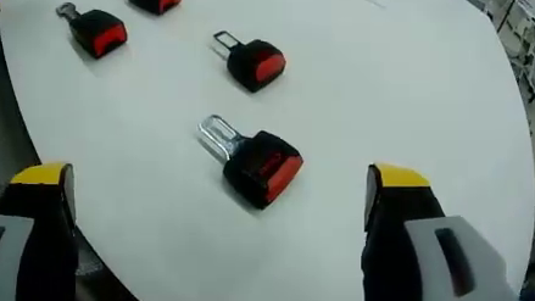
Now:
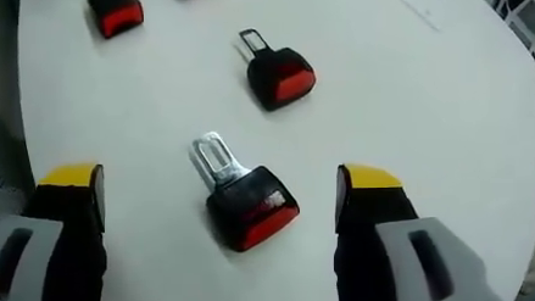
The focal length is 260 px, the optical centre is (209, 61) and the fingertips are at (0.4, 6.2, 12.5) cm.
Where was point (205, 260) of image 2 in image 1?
[233, 221]
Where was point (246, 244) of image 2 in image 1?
[268, 199]
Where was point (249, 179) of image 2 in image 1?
[255, 143]
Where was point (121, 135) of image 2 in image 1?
[130, 134]
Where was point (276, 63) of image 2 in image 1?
[250, 53]
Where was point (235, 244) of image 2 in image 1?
[257, 201]
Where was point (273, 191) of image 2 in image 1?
[278, 146]
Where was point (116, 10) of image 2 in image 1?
[102, 31]
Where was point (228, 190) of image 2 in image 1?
[241, 156]
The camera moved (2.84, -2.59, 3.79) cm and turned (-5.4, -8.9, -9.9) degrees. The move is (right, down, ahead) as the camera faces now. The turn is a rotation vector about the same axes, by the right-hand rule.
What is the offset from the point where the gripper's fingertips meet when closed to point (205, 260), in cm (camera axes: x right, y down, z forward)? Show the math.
Match in image 1: (233, 221)
Lens distortion: too large to triangulate
Depth by eye ≈ 14.0 cm
Right of the camera ≈ -0.3 cm
Down from the camera ≈ 13.6 cm
From the fingertips = (right, down, depth) − fingertips = (-0.3, 13.6, 14.0) − (0.4, 6.2, 12.5) = (-0.7, 7.4, 1.5) cm
Is that point where the fingertips would close? no
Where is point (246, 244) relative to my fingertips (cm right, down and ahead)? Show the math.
Match in image 1: (268, 199)
Lens distortion: too large to triangulate
Depth by eye ≈ 13.5 cm
Right of the camera ≈ 2.4 cm
Down from the camera ≈ 11.7 cm
From the fingertips = (right, down, depth) − fingertips = (2.4, 11.7, 13.5) − (0.4, 6.2, 12.5) = (2.0, 5.5, 1.0) cm
Is that point where the fingertips would close? no
